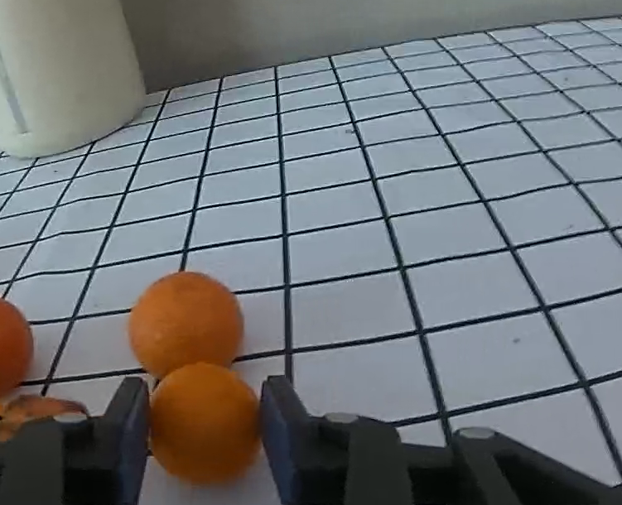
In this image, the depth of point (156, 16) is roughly 20.3 inches.
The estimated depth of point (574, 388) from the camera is 7.1 inches.
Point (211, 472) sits 5.1 inches from the camera.
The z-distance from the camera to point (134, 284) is 10.7 inches.
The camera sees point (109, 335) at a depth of 9.5 inches.
